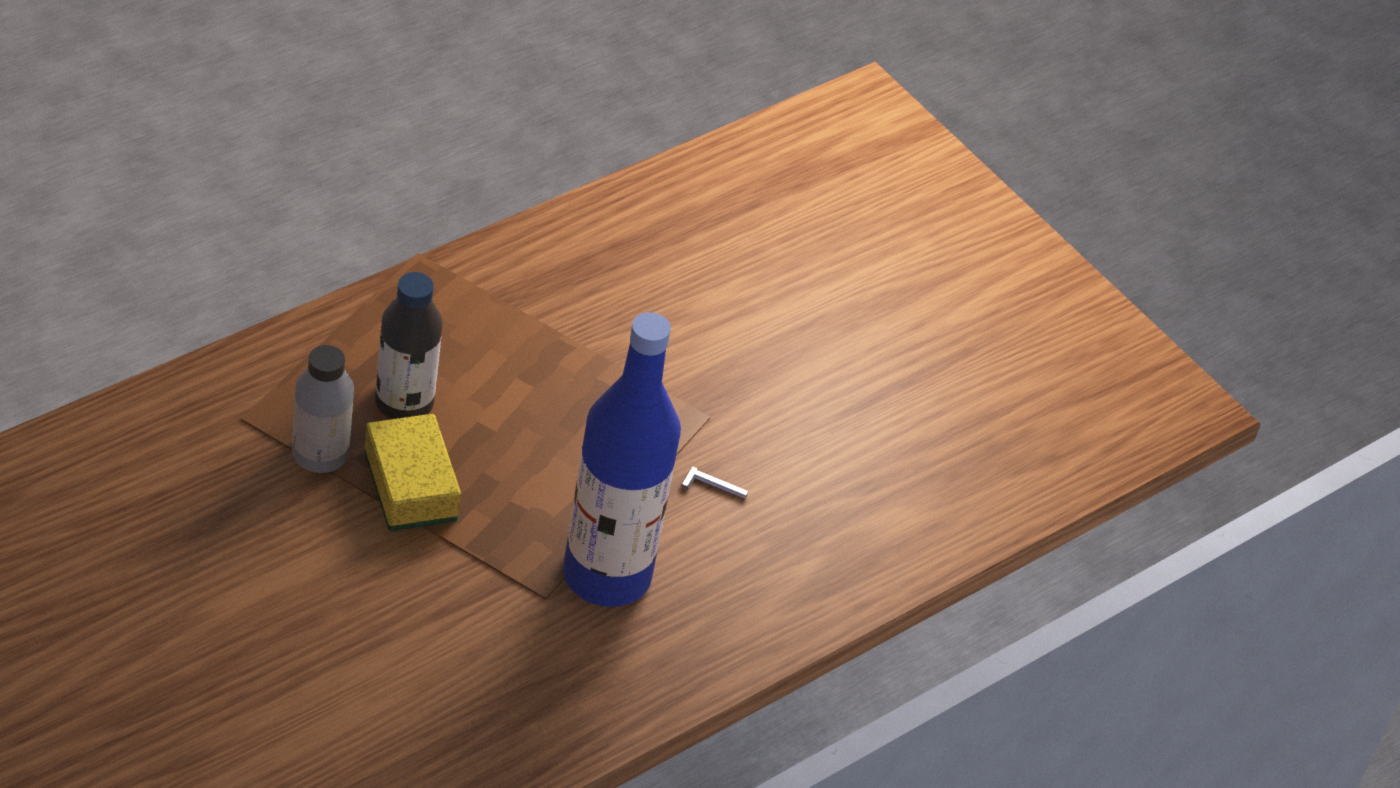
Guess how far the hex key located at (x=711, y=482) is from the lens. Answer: approx. 2.74 meters
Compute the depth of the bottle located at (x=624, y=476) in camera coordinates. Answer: approx. 2.51 meters
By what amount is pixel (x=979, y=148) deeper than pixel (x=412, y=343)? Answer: approx. 1.44 meters
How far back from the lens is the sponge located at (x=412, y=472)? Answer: approx. 2.65 meters
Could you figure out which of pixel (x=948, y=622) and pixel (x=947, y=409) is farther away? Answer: pixel (x=948, y=622)
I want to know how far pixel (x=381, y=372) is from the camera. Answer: approx. 2.71 meters
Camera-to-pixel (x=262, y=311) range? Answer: approx. 3.74 meters
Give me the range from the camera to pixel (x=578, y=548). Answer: approx. 2.60 meters
